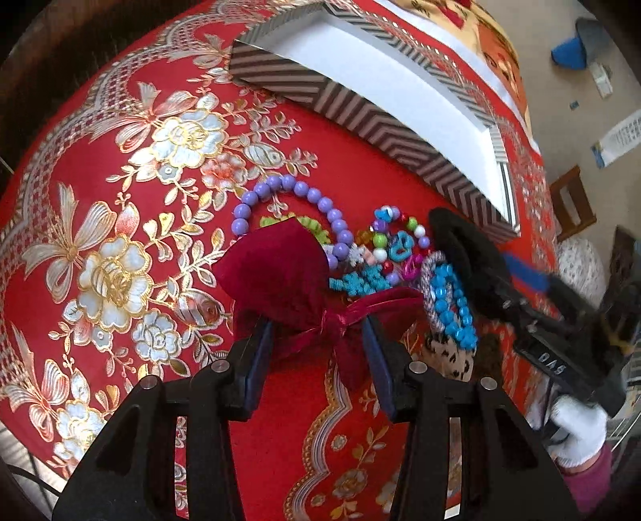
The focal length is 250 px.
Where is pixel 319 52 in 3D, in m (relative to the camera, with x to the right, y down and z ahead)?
(0.002, -0.228, 0.197)

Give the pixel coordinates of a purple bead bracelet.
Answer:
[289,188]

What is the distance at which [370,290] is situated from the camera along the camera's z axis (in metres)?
0.142

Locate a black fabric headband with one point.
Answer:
(460, 249)

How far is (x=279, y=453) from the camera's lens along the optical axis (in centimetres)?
11.2

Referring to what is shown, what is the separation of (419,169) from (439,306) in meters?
0.115

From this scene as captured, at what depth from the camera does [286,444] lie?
0.115 meters

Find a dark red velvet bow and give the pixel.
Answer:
(289, 273)

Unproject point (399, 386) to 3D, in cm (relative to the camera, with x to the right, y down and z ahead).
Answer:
(2.7, 4.0, 7.0)

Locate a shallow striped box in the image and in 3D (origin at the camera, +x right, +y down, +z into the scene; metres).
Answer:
(360,116), at (0.033, -0.109, 0.160)

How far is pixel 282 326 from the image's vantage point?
0.111 meters

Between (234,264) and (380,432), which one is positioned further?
(380,432)

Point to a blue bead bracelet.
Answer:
[452, 296]

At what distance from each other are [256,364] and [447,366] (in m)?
0.130

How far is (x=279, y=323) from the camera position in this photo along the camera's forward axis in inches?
4.26

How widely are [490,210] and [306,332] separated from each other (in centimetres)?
20.5

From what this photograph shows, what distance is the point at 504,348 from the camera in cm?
21.1

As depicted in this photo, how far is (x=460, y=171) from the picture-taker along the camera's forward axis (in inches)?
6.64

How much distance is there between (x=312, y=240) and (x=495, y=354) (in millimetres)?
207

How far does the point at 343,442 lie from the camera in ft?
0.417

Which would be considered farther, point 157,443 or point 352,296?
point 352,296

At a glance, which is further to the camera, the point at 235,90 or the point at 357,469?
the point at 235,90
